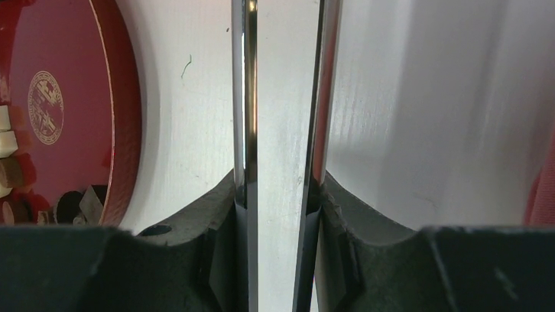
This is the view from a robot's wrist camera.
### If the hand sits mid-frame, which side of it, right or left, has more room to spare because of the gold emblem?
right

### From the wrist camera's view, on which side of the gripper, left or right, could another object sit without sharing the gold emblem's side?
right

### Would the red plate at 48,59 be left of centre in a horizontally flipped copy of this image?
no

